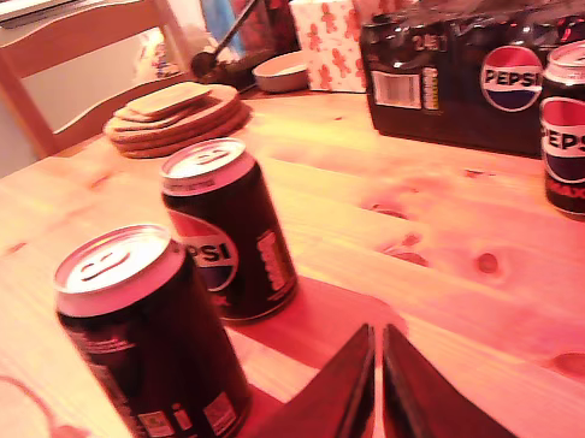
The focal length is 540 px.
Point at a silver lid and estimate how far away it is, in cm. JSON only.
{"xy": [124, 265], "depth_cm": 24.5}
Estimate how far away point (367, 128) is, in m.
0.646
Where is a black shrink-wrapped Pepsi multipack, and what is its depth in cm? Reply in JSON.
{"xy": [453, 61], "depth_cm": 50.9}
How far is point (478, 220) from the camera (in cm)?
43.2
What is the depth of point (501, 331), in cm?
32.6
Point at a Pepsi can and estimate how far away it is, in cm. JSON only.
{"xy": [218, 202], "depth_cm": 32.3}
